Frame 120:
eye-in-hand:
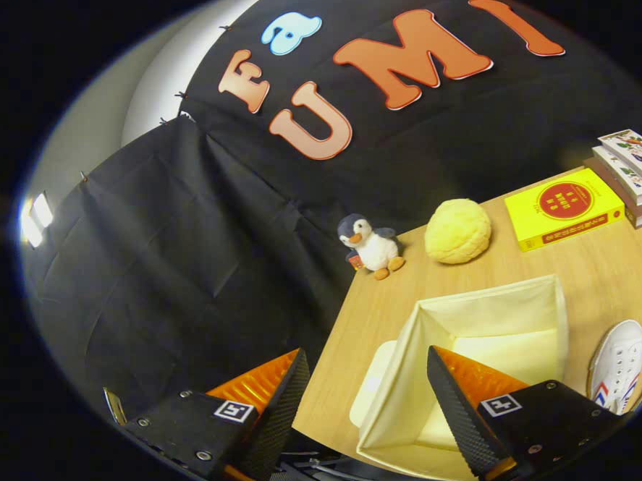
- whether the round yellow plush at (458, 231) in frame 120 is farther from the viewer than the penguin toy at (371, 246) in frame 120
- no
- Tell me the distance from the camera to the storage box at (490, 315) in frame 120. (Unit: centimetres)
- 24.5 centimeters
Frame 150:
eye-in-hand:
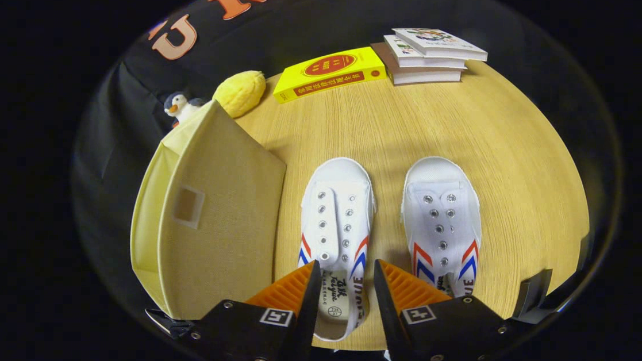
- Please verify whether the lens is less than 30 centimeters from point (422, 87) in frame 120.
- no
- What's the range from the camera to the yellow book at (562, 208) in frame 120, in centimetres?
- 28.8 centimeters
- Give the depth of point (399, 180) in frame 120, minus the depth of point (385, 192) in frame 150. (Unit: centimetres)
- 54.1 centimeters
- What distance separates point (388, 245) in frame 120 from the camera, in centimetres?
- 66.2 centimeters
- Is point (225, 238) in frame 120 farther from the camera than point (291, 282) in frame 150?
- yes
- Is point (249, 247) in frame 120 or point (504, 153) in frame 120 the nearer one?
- point (504, 153) in frame 120
